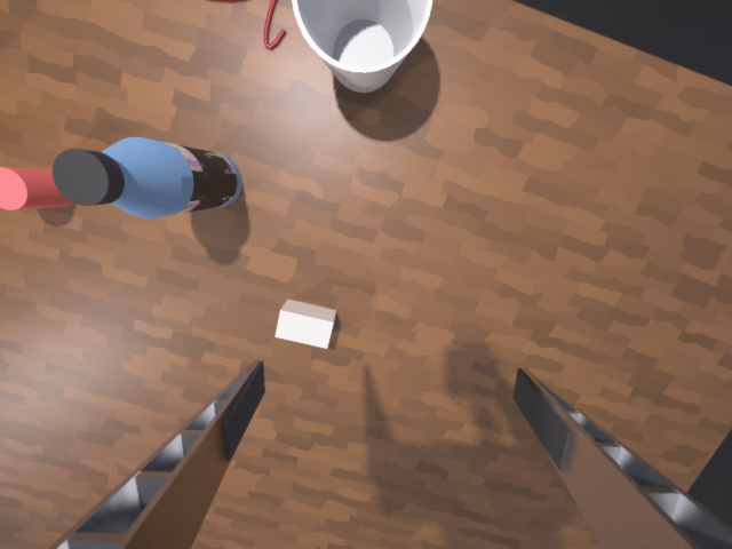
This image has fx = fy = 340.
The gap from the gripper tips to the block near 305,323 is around 23 centimetres.
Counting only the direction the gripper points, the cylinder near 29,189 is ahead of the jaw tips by 18 centimetres.
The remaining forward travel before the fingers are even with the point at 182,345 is 24 centimetres.
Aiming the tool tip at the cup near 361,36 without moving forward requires 2 centimetres left and 21 centimetres up.
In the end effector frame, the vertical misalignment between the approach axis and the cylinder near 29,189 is 7 centimetres up.
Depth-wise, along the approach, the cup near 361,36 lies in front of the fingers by 24 centimetres.
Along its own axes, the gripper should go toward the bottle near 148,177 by 15 centimetres left and 8 centimetres up.
